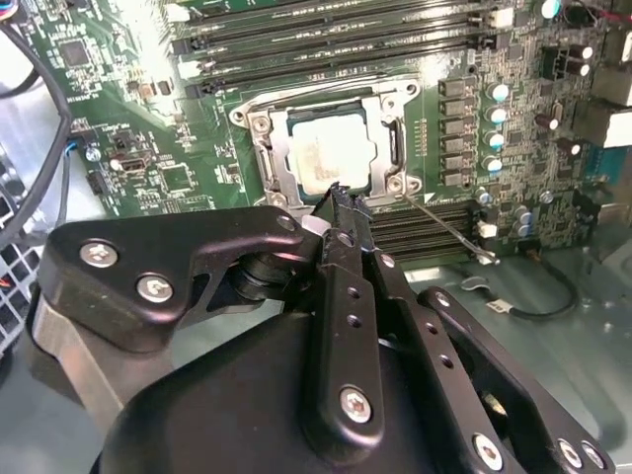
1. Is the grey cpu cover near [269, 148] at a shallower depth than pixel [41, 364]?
No.
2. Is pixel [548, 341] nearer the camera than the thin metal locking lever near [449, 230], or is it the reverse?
Pixel [548, 341].
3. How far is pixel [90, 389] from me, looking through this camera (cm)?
6.6cm.
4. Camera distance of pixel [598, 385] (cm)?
17.8cm.
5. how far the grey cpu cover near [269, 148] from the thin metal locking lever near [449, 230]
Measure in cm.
12.3cm.
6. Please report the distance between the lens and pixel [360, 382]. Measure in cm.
6.7cm.
